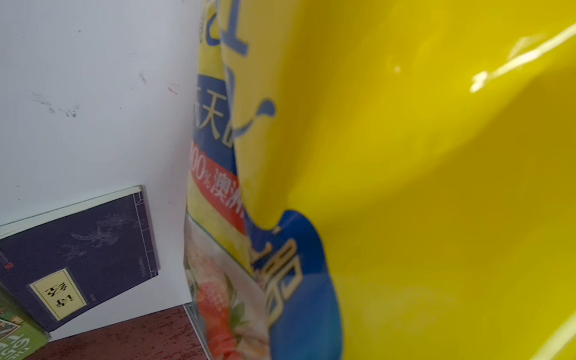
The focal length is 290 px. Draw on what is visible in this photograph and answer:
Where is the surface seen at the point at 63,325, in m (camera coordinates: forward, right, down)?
(0.451, -0.304, 0.187)

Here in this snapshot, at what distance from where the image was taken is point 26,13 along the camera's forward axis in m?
0.210

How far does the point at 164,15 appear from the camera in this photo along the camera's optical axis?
0.822 feet

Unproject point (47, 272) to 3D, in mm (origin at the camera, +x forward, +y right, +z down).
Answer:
(351, -252, 92)

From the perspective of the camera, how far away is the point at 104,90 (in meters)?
0.266

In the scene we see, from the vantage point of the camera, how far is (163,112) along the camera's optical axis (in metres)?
0.309

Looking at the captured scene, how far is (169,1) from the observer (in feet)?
0.805

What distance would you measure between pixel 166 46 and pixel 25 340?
360 mm

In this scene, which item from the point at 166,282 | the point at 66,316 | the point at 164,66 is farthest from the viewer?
the point at 166,282

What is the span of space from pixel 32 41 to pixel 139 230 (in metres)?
0.224

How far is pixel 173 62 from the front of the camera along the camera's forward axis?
280 mm

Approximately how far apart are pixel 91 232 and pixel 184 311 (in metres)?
0.421

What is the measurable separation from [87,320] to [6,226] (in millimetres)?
237

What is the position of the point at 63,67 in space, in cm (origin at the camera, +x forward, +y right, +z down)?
(24.1, -16.2, -7.7)

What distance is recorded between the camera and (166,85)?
0.957 feet

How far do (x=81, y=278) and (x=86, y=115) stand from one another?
21.2 centimetres

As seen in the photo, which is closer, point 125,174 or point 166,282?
point 125,174

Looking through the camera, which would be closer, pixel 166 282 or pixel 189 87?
pixel 189 87

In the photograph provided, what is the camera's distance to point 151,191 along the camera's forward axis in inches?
14.61

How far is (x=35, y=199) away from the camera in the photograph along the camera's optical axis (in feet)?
0.987

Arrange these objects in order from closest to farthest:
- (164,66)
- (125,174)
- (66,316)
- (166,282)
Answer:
(164,66)
(125,174)
(66,316)
(166,282)

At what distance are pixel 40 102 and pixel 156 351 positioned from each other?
513 millimetres
